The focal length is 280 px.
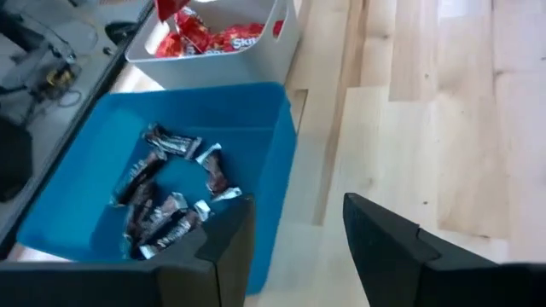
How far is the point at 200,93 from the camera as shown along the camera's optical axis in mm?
287

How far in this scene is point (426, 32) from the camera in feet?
0.989

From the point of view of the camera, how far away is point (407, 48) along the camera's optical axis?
301mm

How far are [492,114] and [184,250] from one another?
27.8 cm

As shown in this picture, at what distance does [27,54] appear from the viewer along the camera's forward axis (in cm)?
277.4

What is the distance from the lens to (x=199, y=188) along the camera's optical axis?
306 mm

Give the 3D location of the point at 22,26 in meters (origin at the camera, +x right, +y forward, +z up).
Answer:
(-2.575, 2.795, 1.327)

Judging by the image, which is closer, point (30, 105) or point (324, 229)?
point (324, 229)

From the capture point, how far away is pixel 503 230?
0.643ft

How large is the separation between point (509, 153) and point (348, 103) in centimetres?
14.3

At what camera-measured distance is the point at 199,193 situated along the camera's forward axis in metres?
0.302

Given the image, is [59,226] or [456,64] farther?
[59,226]

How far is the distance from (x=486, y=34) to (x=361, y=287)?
0.903 feet

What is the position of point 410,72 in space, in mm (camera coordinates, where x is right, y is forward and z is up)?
(140, 285, 87)

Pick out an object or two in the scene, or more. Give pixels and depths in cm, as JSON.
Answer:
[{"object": "teal tray", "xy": [277, 170], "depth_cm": 23.8}]

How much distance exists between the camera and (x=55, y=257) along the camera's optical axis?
1.077 ft

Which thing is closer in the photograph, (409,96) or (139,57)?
(409,96)

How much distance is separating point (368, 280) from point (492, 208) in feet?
0.589
